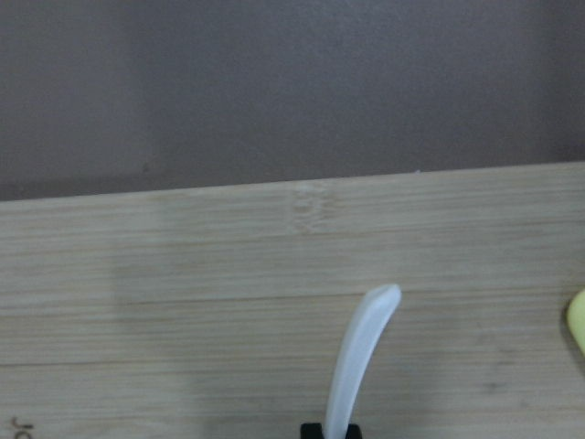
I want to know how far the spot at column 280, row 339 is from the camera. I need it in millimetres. That's 156 mm.
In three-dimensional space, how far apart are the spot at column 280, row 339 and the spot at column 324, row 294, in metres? Roughly 0.023 m.
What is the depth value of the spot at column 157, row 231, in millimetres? About 156 mm from the camera.
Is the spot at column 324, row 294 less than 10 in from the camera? Yes
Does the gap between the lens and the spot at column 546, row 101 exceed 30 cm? No
